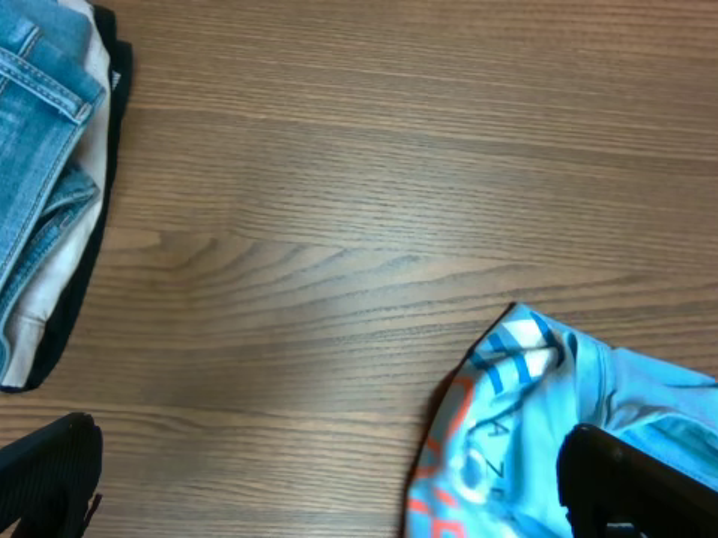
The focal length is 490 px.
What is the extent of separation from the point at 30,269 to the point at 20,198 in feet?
0.142

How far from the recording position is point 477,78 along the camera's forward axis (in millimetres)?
377

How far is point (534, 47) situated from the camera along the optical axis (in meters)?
0.384

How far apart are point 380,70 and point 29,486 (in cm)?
35.2

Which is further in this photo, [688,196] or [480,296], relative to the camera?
[688,196]

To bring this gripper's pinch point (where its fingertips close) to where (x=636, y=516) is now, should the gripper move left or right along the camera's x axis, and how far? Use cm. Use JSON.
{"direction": "right", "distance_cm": 4.8}

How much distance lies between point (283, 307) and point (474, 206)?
0.533ft

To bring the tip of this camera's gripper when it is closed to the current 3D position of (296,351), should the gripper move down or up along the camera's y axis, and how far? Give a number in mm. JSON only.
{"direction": "down", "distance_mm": 26}

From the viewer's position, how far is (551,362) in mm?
349

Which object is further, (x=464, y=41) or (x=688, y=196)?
(x=688, y=196)

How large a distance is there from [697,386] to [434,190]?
0.841 feet

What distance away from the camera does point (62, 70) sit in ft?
0.720

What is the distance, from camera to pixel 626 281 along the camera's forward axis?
0.391 meters

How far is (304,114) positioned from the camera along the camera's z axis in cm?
35.6

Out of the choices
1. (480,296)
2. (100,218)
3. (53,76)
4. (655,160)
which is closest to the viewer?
(53,76)

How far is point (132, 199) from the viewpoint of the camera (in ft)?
1.102

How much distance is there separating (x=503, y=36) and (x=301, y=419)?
0.329 meters

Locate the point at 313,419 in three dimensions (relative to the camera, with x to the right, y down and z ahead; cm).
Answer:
(-3.4, 10.9, 35.2)

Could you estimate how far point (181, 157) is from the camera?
0.342 meters

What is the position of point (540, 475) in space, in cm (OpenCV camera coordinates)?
(12.1, 13.9, 33.0)

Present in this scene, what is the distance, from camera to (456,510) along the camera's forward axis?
34.1 centimetres

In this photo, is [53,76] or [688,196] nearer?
[53,76]

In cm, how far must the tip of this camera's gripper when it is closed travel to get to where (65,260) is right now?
24.5

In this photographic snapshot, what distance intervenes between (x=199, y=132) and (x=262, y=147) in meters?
0.046

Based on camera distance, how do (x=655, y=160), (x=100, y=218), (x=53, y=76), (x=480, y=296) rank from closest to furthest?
(x=53, y=76) → (x=100, y=218) → (x=480, y=296) → (x=655, y=160)

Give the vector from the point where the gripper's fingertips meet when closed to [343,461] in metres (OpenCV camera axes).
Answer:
(-0.006, 0.107, 0.260)

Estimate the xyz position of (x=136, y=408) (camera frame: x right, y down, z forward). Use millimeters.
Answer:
(-157, 98, 333)
